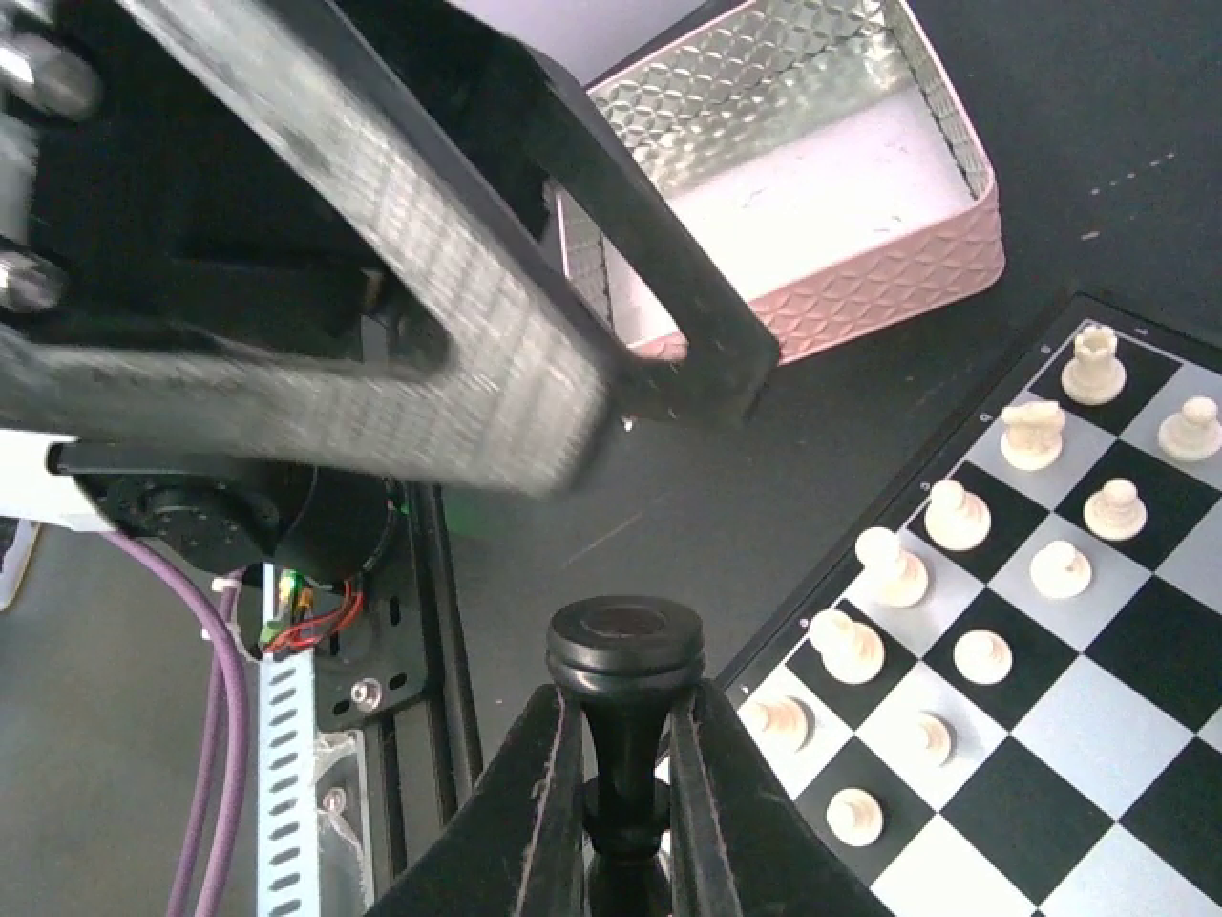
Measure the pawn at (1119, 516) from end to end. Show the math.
Real span ≈ 1.6 cm
Edge pixels: (1099, 491), (1135, 536)
Span in pixels = √((1135 − 1099)² + (536 − 491)²) = 58 px
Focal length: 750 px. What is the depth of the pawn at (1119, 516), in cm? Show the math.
Depth = focal length × real span / span in pixels = 750 × 1.6 / 58 = 20.7 cm
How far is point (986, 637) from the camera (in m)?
0.23
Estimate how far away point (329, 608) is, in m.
0.38
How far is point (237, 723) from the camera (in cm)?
39.2
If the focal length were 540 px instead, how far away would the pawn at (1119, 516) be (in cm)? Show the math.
Depth = focal length × real span / span in pixels = 540 × 1.6 / 58 = 14.9 cm
